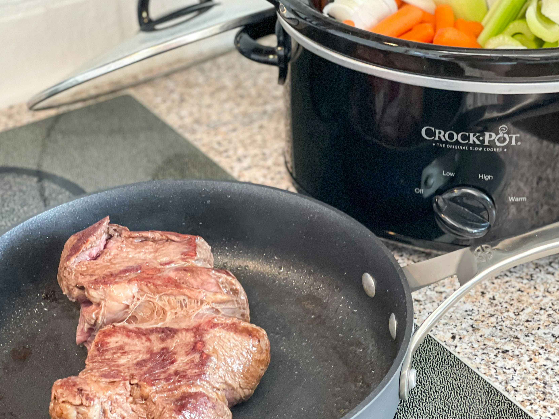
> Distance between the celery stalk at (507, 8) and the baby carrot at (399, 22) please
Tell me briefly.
They're about 3.4 inches apart.
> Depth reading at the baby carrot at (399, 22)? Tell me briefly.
32.7 inches from the camera.
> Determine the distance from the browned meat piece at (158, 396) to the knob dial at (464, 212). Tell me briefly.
approx 10.5 inches
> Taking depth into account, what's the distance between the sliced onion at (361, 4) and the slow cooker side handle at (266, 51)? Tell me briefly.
Straight line: 3.3 inches.
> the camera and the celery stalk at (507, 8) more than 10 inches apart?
Yep
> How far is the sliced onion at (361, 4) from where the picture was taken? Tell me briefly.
Looks like 32.6 inches.
